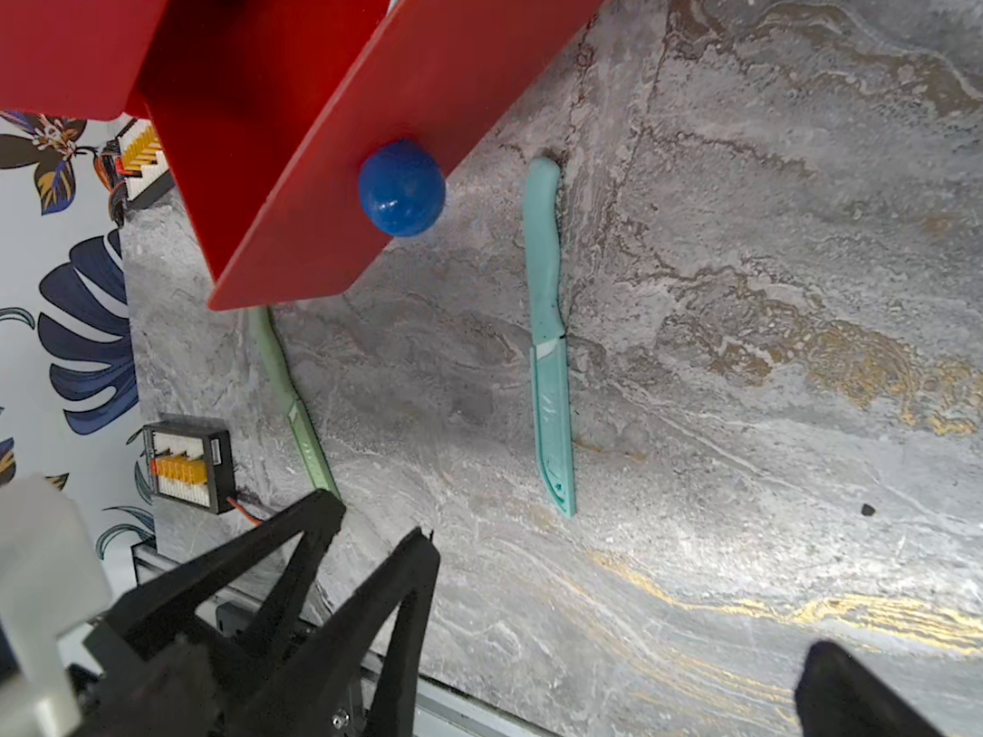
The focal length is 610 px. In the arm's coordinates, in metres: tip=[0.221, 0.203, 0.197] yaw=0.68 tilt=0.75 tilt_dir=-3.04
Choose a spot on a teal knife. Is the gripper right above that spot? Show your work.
Teal knife: at (549, 363)
Where the gripper would land: (800, 441)
Gap right in the image ≈ -0.118 m
Gap up in the image ≈ 0.020 m
Image right, in the arm's axes = (cos(yaw), sin(yaw)) = (cos(0.68), sin(0.68)) = (0.778, 0.629)
Image up, in the arm's axes = (-sin(yaw), cos(yaw)) = (-0.629, 0.778)
Move = gap right × image right + gap up × image up = -0.118 × (0.778, 0.629) + 0.020 × (-0.629, 0.778) = (-0.104, -0.059) m
Target = tip + move = (0.221, 0.203) + (-0.104, -0.059) = (0.117, 0.144) m
Length of the move = √((-0.104)² + (-0.059)²) = 0.120 m
Lined up (within 0.02 m)? 0.120 ≥ 0.02, so no
